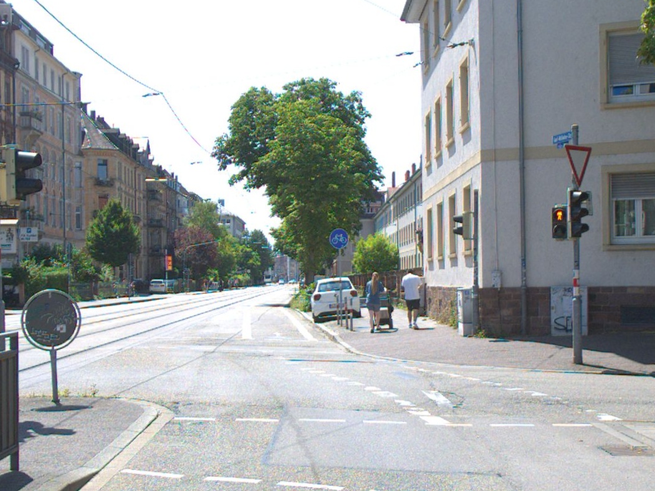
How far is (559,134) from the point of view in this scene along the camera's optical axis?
18.9 meters

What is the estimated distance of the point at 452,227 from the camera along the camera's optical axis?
2872 cm

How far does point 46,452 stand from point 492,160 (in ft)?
53.7

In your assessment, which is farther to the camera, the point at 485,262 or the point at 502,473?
the point at 485,262

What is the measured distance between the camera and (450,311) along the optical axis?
2800 cm

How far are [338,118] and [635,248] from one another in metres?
42.9

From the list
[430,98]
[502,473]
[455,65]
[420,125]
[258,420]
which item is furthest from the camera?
[420,125]

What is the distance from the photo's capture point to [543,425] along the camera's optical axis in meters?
10.9

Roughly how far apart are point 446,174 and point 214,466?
71.9 feet

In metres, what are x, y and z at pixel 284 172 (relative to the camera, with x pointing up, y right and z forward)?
(3.58, -2.24, 52.23)

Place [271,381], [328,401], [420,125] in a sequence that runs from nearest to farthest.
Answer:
[328,401]
[271,381]
[420,125]

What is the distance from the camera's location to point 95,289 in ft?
246

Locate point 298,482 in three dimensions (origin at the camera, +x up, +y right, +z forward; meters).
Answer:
(-1.73, -0.22, 7.64)

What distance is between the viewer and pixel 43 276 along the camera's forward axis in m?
59.3

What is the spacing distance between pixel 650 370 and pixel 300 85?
4826 cm

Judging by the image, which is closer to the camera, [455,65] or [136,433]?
[136,433]

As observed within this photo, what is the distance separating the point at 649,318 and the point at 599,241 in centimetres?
194

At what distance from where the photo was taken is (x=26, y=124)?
76862 millimetres

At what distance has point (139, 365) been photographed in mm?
17637

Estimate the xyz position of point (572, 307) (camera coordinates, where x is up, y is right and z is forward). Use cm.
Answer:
(-131, 544, 2236)

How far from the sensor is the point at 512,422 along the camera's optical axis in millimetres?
11039

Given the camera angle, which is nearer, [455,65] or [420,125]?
[455,65]

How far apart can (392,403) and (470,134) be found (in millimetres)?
13475
